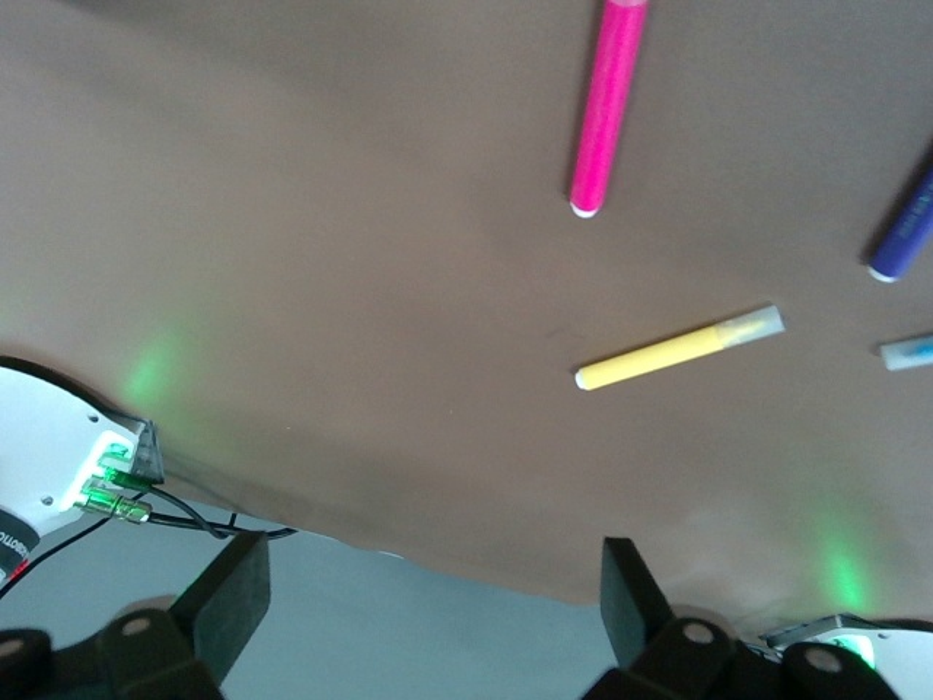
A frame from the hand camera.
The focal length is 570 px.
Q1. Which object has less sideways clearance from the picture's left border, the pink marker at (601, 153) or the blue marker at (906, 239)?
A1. the pink marker

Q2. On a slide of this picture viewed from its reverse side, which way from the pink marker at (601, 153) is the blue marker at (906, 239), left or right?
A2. left

